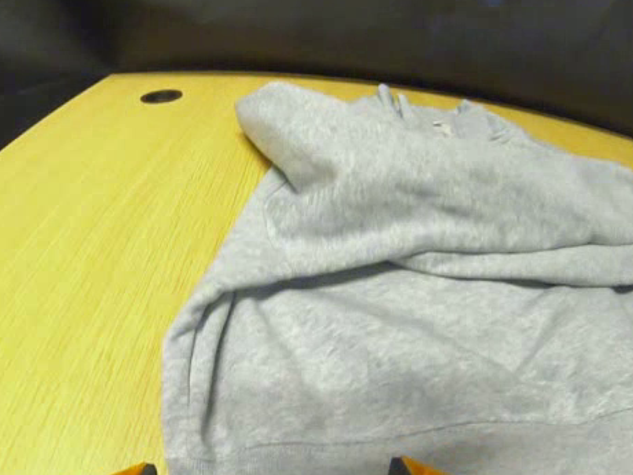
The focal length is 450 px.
Measure how far the grey sweatshirt at pixel (445, 336) and the yellow wooden table at pixel (3, 309) are from each other. Use cm.
25.0
Give the depth of the grey sweatshirt at pixel (445, 336) relative to the camera. Use cm.
21.4
Depth reading at the point at (81, 168)? Use cm.
33.9
How far into the scene is the yellow wooden table at pixel (3, 309), counting from the camera? Use cm.
20.7
Hey, which is nearer the camera, the point at (452, 44) or the point at (478, 194)?
point at (478, 194)
